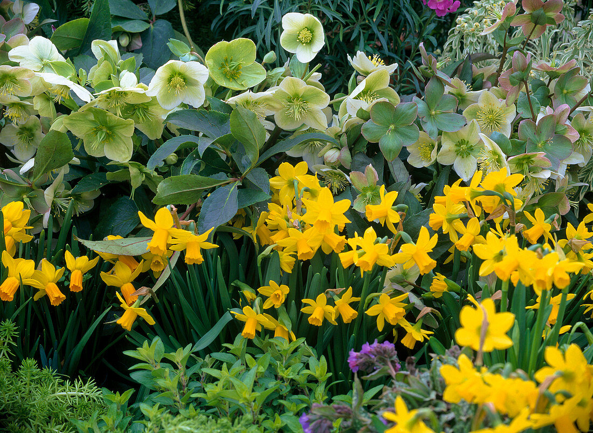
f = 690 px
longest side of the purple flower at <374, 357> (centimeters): 4.7
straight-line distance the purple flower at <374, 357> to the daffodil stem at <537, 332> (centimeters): 15.7
